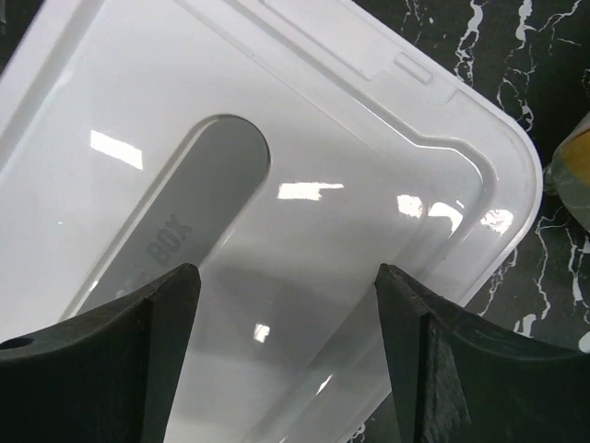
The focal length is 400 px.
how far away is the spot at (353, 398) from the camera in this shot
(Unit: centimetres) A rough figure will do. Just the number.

16

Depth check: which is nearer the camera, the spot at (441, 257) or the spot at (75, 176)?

spot at (441, 257)

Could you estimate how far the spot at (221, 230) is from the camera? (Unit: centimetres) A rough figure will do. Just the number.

16

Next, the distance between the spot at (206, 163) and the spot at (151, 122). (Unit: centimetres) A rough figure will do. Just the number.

3

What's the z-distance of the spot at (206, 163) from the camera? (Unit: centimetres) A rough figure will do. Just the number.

16

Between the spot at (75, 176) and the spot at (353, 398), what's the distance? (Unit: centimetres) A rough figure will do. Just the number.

15

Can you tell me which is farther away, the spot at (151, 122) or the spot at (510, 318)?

spot at (510, 318)

